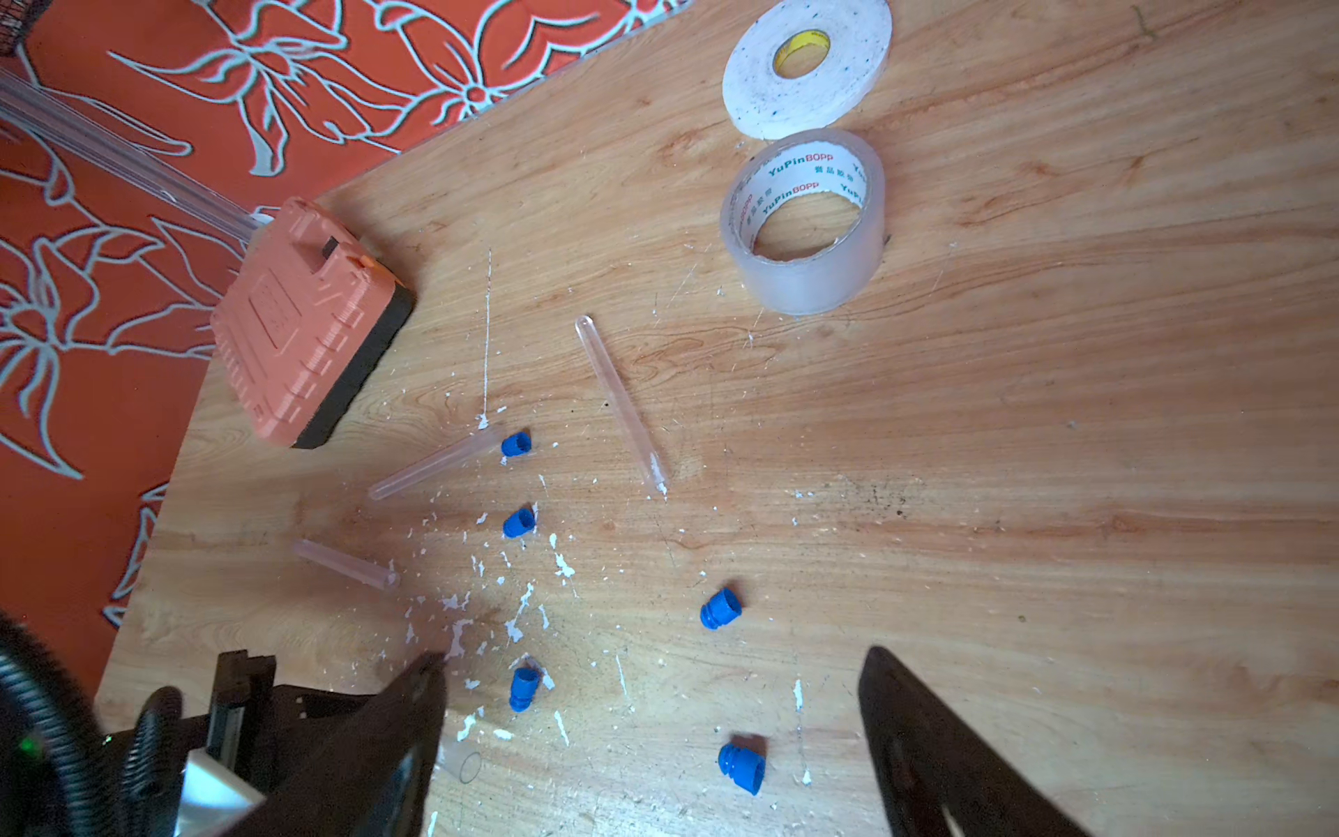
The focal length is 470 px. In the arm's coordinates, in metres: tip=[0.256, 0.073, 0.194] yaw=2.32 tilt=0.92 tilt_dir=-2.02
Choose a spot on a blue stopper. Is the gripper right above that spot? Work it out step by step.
Blue stopper: pixel (722, 608)
Where the gripper would land: (807, 634)
Gap right in the image ≈ -0.043 m
Gap up in the image ≈ 0.011 m
Image right, in the arm's axes = (cos(yaw), sin(yaw)) = (cos(2.32), sin(2.32)) = (-0.681, 0.732)
Image up, in the arm's axes = (-sin(yaw), cos(yaw)) = (-0.732, -0.681)
Move = gap right × image right + gap up × image up = -0.043 × (-0.681, 0.732) + 0.011 × (-0.732, -0.681) = (0.021, -0.039) m
Goal = tip + move = (0.256, 0.073) + (0.021, -0.039) = (0.277, 0.034) m
Distance to move = √(0.021² + (-0.039)²) = 0.044 m
Lined up (within 0.02 m)? 0.044 ≥ 0.02, so no
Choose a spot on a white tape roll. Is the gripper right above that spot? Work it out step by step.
White tape roll: pixel (774, 106)
Where the gripper would land: (807, 634)
Gap right in the image ≈ 0.015 m (measured parallel to the ground, though from here the point appears left of the landing spot)
Gap up in the image ≈ 0.339 m
Image right, in the arm's axes = (cos(yaw), sin(yaw)) = (cos(2.32), sin(2.32)) = (-0.681, 0.732)
Image up, in the arm's axes = (-sin(yaw), cos(yaw)) = (-0.732, -0.681)
Move = gap right × image right + gap up × image up = 0.015 × (-0.681, 0.732) + 0.339 × (-0.732, -0.681) = (-0.258, -0.220) m
Goal = tip + move = (0.256, 0.073) + (-0.258, -0.220) = (-0.002, -0.147) m
Distance to move = √((-0.258)² + (-0.220)²) = 0.339 m
Lined up (within 0.02 m)? 0.339 ≥ 0.02, so no
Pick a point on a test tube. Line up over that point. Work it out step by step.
Test tube: pixel (634, 431)
Where the gripper would land: (807, 634)
Gap right in the image ≈ -0.104 m
Gap up in the image ≈ 0.119 m
Image right, in the arm's axes = (cos(yaw), sin(yaw)) = (cos(2.32), sin(2.32)) = (-0.681, 0.732)
Image up, in the arm's axes = (-sin(yaw), cos(yaw)) = (-0.732, -0.681)
Move = gap right × image right + gap up × image up = -0.104 × (-0.681, 0.732) + 0.119 × (-0.732, -0.681) = (-0.016, -0.157) m
Goal = tip + move = (0.256, 0.073) + (-0.016, -0.157) = (0.240, -0.084) m
Distance to move = √((-0.016)² + (-0.157)²) = 0.158 m
Already lined up (within 0.02 m)? 0.158 ≥ 0.02, so no
